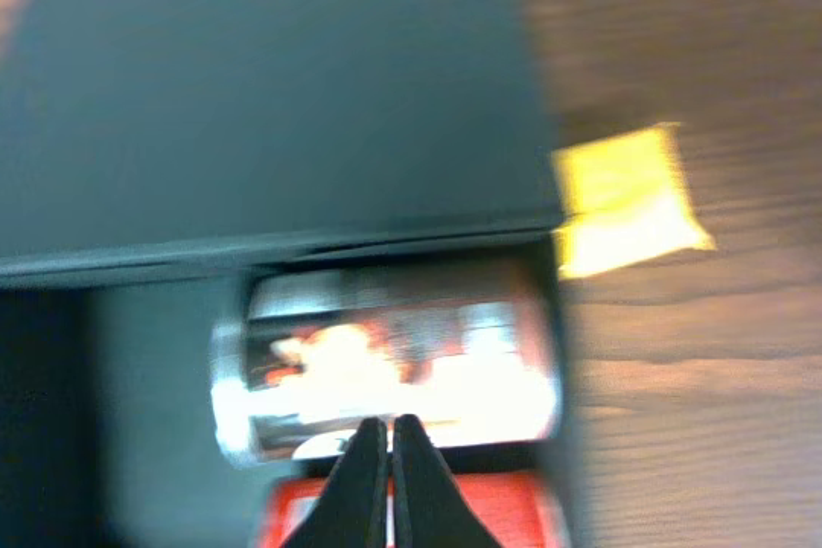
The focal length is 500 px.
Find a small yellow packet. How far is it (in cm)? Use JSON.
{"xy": [629, 226], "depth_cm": 19.4}
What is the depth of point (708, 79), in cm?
21.8
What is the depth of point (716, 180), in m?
0.22
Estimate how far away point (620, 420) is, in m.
0.22
